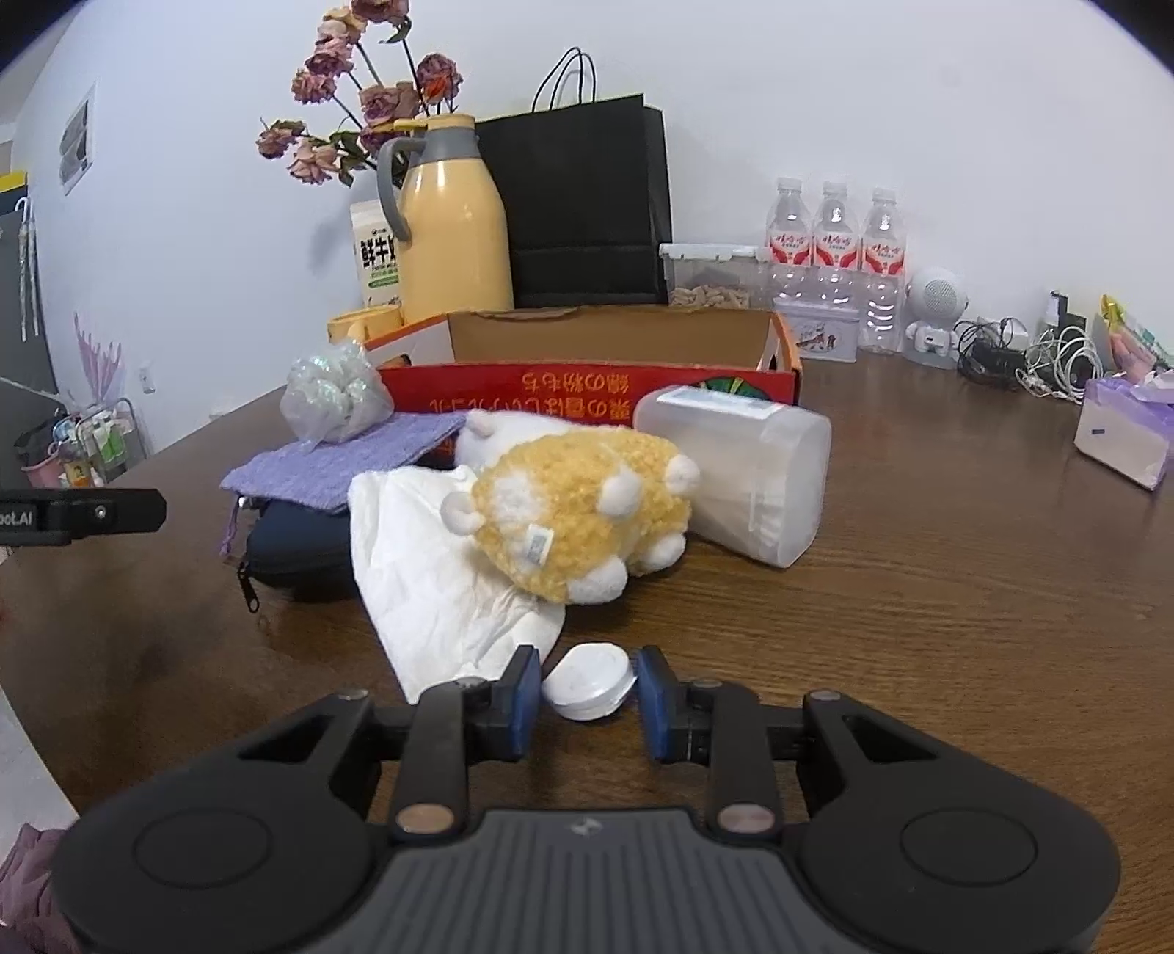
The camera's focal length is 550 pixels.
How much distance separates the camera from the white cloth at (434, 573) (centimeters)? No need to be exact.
19
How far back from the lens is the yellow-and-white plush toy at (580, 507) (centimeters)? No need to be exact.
17
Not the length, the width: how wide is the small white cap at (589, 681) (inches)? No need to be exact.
1
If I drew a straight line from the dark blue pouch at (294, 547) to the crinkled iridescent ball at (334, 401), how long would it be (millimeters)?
96
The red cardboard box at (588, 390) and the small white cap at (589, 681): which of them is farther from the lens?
red cardboard box
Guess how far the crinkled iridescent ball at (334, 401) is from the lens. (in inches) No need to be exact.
10
